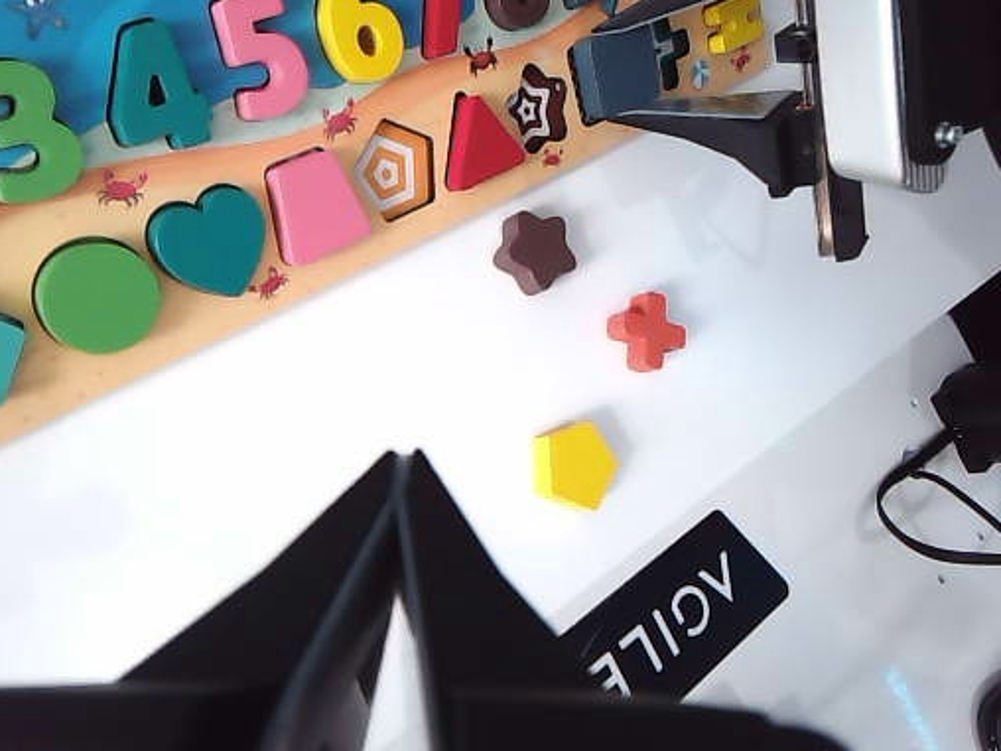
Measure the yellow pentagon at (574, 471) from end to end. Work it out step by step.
True size ≈ 3.1 cm
Endpoints: (572, 423), (576, 507)
Size in pixels = sqrt((576 - 572)^2 + (507 - 423)^2) = 84 px
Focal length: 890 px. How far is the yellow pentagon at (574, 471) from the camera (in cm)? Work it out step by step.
Depth = focal length * true size / size in pixels = 890 * 3.1 / 84 = 32.8 cm
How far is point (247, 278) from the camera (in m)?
0.277
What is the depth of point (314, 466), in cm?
29.2
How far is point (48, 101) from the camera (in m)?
0.238
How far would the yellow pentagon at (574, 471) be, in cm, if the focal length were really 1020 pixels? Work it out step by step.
Depth = focal length * true size / size in pixels = 1020 * 3.1 / 84 = 37.6 cm
